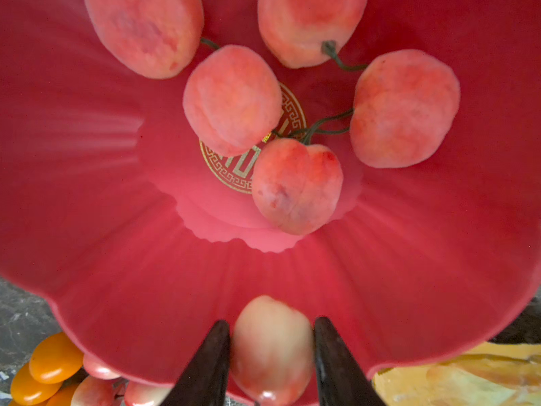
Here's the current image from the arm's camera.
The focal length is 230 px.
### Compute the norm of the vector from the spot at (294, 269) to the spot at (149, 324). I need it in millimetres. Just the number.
88

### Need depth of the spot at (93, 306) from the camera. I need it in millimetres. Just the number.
119

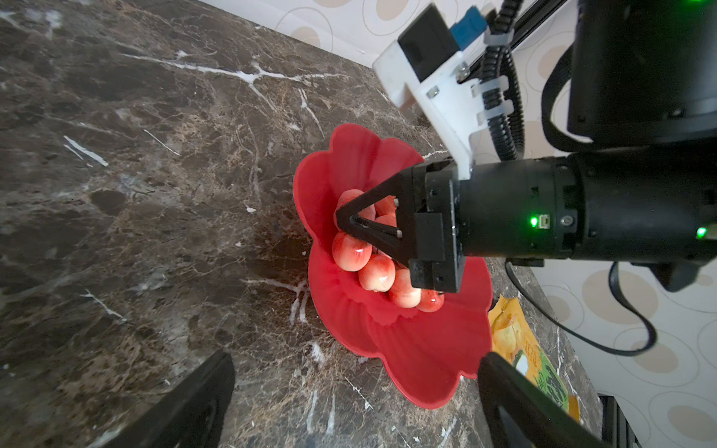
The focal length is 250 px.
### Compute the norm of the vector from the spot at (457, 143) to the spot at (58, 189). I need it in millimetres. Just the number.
234

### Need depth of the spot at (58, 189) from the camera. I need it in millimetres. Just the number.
147

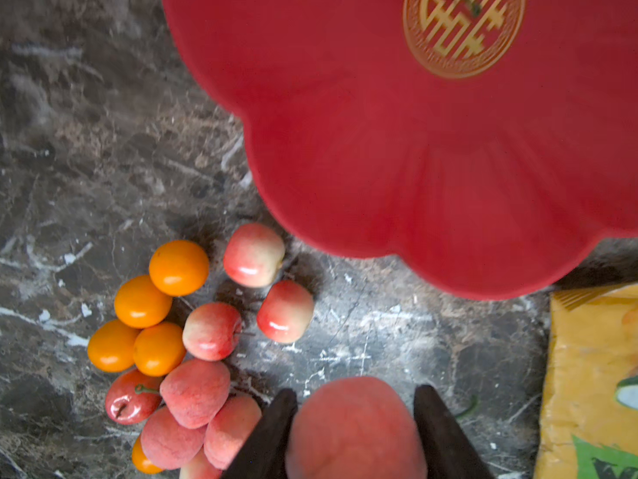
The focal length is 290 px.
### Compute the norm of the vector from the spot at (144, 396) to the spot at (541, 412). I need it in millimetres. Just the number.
271

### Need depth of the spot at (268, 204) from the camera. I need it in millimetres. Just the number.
138

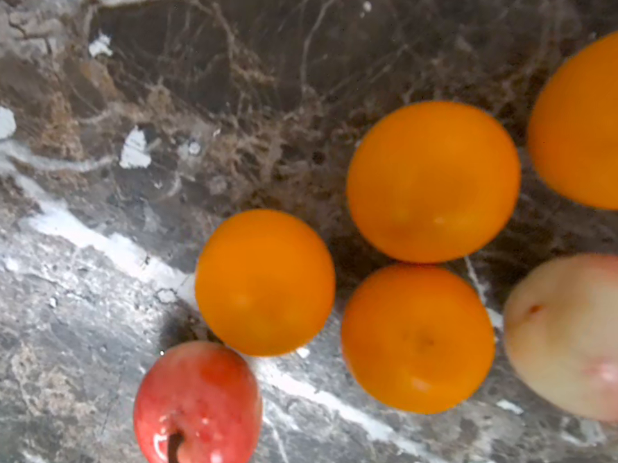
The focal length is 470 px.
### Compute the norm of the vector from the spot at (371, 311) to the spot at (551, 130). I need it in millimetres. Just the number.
49

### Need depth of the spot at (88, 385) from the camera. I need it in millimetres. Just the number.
135

